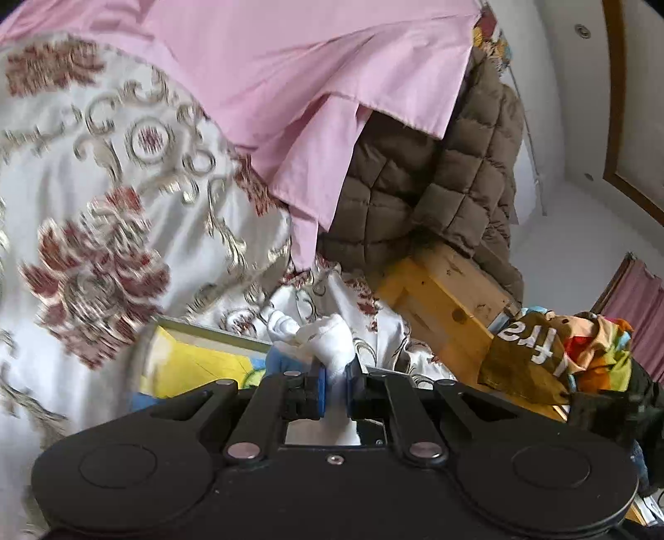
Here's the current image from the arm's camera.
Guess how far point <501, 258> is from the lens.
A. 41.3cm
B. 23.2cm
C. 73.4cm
C

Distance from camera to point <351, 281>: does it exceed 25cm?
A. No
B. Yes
B

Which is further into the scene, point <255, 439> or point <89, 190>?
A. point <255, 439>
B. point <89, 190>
B

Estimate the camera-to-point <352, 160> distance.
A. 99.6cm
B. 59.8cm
B

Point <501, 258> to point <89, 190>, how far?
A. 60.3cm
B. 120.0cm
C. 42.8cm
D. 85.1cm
D

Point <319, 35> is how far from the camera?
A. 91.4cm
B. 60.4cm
B

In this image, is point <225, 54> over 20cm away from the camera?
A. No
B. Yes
B

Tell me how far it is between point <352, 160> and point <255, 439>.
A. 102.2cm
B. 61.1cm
B

